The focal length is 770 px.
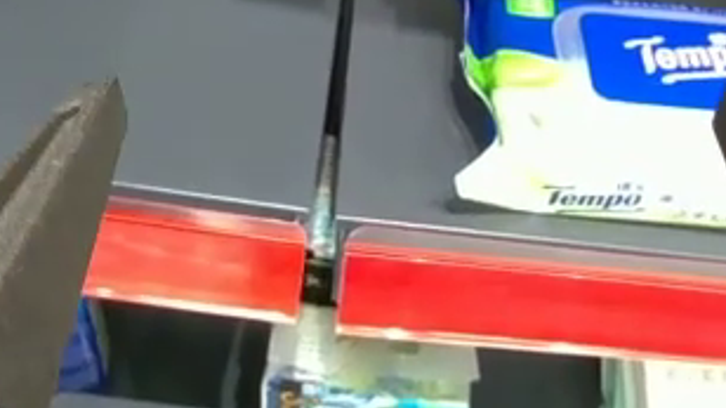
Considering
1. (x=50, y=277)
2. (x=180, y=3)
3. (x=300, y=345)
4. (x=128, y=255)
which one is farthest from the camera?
(x=300, y=345)

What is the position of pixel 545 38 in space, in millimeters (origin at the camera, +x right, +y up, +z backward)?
(81, 73, -339)

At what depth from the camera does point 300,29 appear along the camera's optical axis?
1.255 ft

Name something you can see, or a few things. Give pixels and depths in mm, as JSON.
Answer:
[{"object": "wipes", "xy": [668, 107], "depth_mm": 314}]

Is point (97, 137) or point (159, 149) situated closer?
point (97, 137)

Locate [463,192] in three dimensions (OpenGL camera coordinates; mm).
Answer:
(39, 5, -306)

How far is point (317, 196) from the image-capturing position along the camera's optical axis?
0.324 meters

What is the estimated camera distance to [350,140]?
0.342 m

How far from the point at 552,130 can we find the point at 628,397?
0.457 meters

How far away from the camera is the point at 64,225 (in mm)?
102

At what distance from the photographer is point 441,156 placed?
344 millimetres

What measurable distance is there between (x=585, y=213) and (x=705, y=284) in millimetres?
56

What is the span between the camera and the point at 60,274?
101 millimetres

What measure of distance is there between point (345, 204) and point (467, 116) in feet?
0.263

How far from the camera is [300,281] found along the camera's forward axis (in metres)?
0.314

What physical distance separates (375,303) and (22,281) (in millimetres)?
237

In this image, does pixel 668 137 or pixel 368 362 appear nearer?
pixel 668 137

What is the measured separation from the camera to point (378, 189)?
1.073 feet
